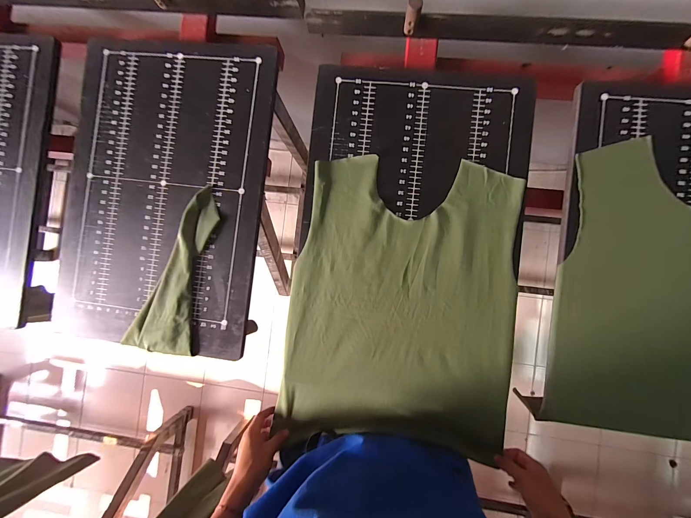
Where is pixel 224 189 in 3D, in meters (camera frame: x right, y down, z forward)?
(-0.230, -0.133, 0.558)

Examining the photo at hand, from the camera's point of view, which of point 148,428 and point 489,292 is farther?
point 148,428

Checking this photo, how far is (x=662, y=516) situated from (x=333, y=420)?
6.175 ft

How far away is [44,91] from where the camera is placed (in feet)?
2.01

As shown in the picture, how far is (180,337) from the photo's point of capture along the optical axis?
0.56 metres

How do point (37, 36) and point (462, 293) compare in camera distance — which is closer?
point (462, 293)

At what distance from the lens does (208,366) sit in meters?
1.53

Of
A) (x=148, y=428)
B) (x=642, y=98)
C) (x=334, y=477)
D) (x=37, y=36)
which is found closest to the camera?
(x=334, y=477)

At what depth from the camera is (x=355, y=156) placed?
0.54 metres

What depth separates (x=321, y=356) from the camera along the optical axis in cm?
54.3

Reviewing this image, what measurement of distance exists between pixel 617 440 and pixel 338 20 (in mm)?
1961

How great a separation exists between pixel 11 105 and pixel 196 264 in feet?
1.72

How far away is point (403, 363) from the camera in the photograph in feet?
1.73

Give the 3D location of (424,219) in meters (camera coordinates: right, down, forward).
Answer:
(0.144, -0.071, 0.531)

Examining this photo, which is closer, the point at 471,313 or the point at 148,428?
the point at 471,313

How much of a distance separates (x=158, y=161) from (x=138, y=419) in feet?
5.36

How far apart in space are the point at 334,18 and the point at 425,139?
0.902 ft

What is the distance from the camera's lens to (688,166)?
1.654 feet

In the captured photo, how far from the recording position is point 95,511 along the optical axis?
174.8 cm

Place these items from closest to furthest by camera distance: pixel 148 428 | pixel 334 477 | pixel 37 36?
pixel 334 477 → pixel 37 36 → pixel 148 428

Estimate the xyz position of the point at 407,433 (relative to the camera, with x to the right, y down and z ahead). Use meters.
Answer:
(0.114, 0.322, 0.537)

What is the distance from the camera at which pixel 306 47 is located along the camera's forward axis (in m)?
0.78

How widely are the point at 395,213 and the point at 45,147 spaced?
73.3 cm
